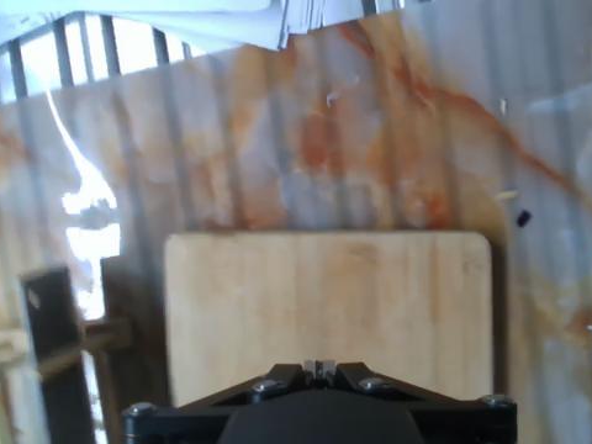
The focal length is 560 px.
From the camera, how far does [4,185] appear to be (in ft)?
1.508

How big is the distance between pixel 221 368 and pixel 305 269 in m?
0.097

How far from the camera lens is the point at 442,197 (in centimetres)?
39.7

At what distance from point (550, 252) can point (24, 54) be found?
0.426 meters

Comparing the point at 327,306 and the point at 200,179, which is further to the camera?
the point at 200,179

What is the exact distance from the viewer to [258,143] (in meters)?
0.419

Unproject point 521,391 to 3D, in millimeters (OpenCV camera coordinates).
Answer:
(163, 123, 396)

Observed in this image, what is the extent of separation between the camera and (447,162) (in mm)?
394

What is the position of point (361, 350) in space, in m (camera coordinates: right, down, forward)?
(0.047, 0.092, 0.397)

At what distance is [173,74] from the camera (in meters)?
0.428

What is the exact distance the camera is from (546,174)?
0.382 m

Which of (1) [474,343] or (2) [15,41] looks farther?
(2) [15,41]

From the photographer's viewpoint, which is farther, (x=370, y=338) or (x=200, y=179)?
(x=200, y=179)

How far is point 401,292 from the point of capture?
39.0 centimetres

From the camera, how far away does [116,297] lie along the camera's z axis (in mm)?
449

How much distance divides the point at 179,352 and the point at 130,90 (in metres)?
0.202

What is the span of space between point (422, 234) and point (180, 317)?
0.188 m

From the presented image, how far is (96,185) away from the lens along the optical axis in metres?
0.445

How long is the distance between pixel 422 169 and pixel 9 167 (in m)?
0.323

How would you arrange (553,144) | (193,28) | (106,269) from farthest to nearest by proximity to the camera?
(106,269) > (193,28) > (553,144)

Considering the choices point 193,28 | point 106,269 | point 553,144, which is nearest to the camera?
point 553,144

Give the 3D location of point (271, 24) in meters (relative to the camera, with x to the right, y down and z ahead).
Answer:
(-0.017, -0.144, 0.407)
